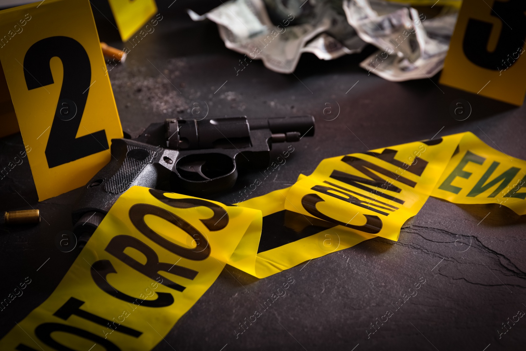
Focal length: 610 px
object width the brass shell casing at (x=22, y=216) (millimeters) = 8
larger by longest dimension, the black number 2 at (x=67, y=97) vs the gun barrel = black number 2
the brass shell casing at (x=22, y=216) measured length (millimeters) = 22
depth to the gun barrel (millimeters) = 433
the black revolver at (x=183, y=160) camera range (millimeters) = 399
